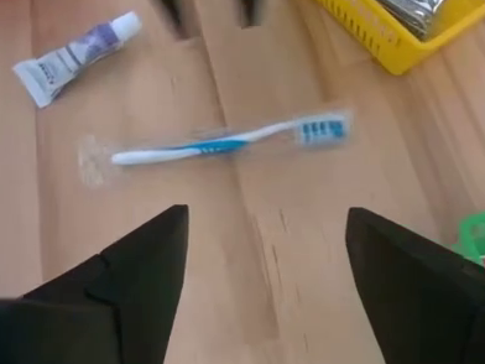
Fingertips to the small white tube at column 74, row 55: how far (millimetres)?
239 millimetres
